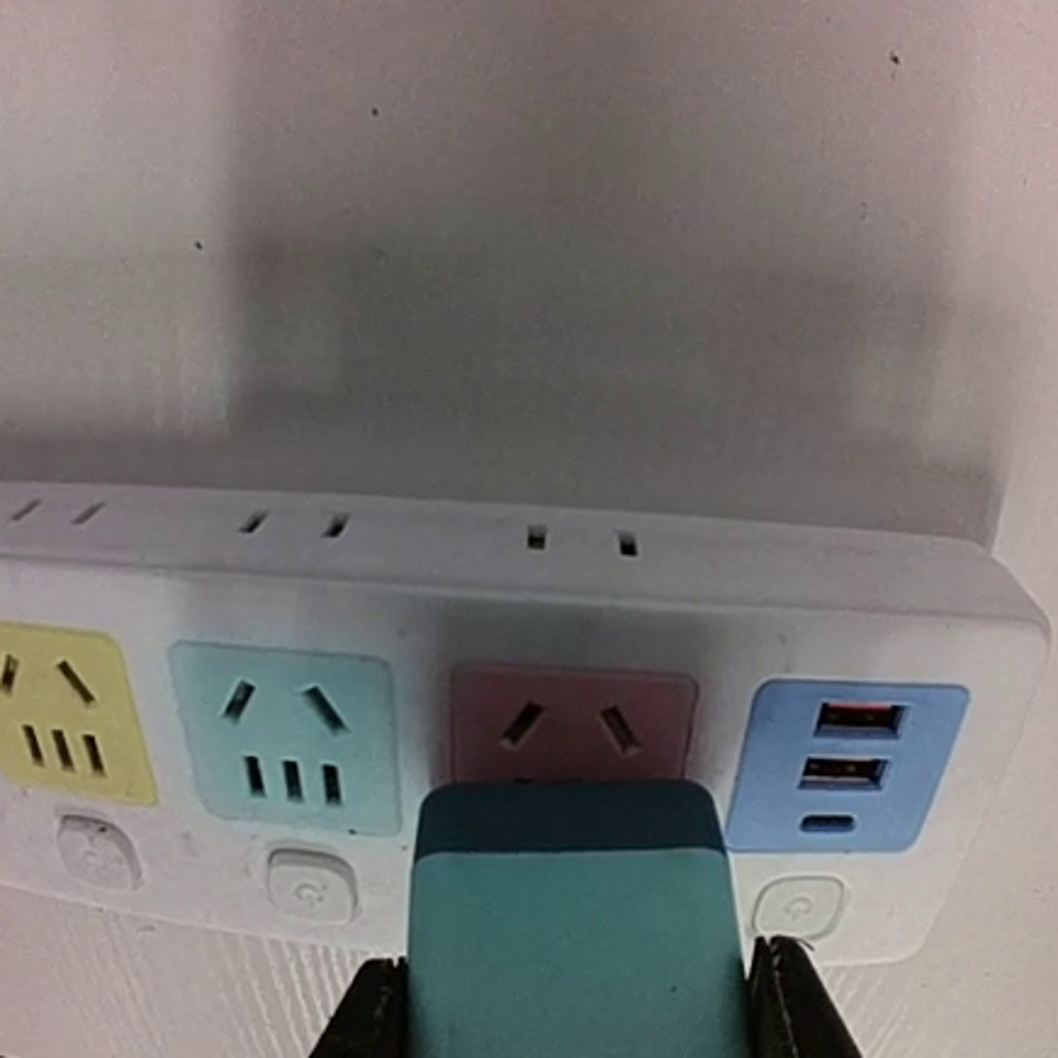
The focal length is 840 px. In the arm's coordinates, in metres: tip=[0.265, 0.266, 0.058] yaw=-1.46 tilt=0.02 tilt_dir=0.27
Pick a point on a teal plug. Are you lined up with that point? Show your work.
Teal plug: at (577, 986)
Spot straight below the gripper: (573, 999)
Gap right in the image ≈ 0.000 m
Gap up in the image ≈ 0.007 m
Image right, in the arm's axes = (cos(yaw), sin(yaw)) = (cos(-1.46), sin(-1.46)) = (0.111, -0.994)
Image up, in the arm's axes = (-sin(yaw), cos(yaw)) = (0.994, 0.111)
Move = gap right × image right + gap up × image up = 0.000 × (0.111, -0.994) + 0.007 × (0.994, 0.111) = (0.007, 0.001) m
New position = tip + move = (0.265, 0.266) + (0.007, 0.001) = (0.272, 0.267) m
Length of the move = √(0.007² + 0.001²) = 0.007 m
Lined up (within 0.02 m)? 0.007 < 0.02, so yes
